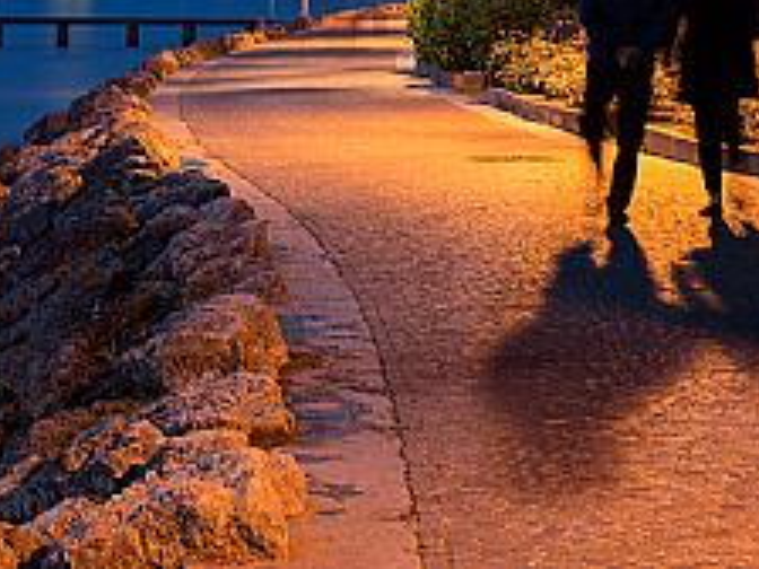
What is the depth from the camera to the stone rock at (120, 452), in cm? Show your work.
Opposite edges: (68, 481), (160, 429)
Actual size across the view ≈ 36.1 cm
Size in pixels = sqrt((160 - 68)^2 + (481 - 429)^2) = 106 px
Focal length ≈ 2100 px
Depth = focal length * actual size / size in pixels = 2100 * 36.1 / 106 = 715.2 cm
